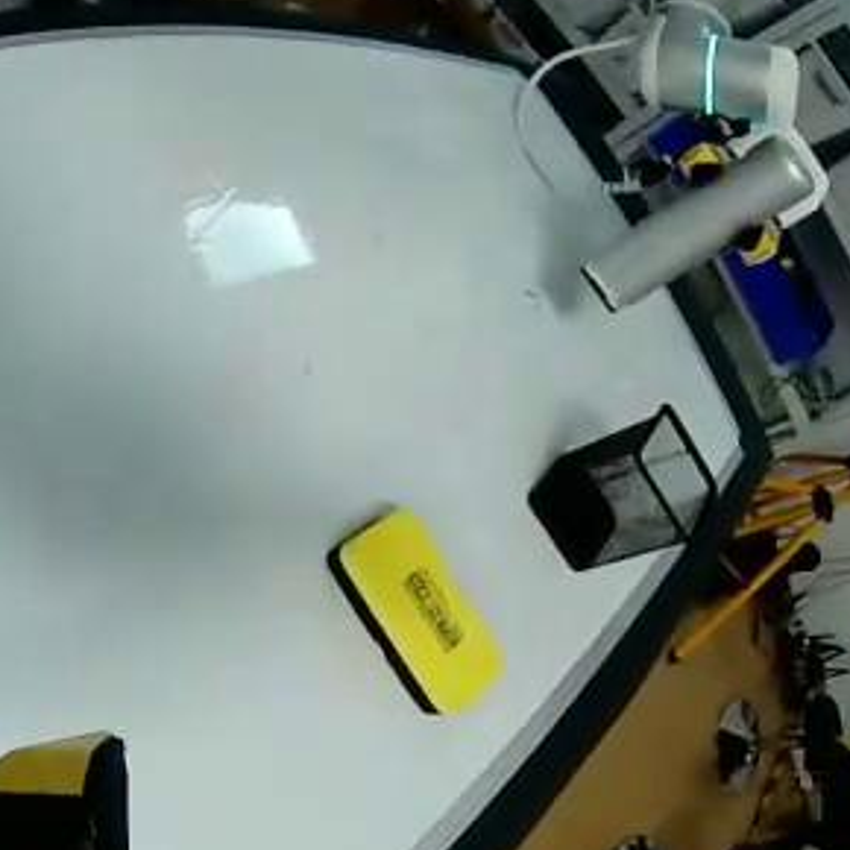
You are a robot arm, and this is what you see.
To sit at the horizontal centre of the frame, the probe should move left.
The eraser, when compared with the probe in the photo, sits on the left.
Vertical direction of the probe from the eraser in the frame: up
